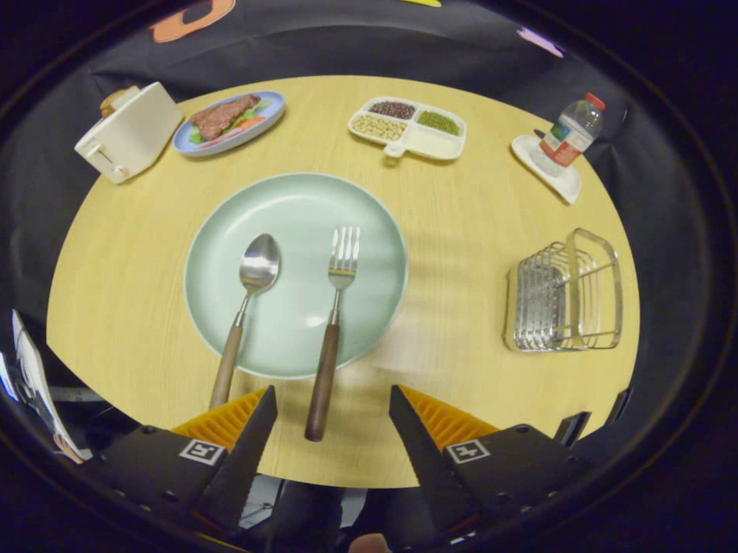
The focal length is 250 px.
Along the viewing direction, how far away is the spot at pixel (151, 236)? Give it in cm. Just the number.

22.5

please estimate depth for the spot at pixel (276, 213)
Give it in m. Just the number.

0.231

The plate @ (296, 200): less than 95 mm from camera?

No.

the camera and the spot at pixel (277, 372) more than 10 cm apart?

Yes.

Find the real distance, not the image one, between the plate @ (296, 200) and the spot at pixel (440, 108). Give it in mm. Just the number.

363

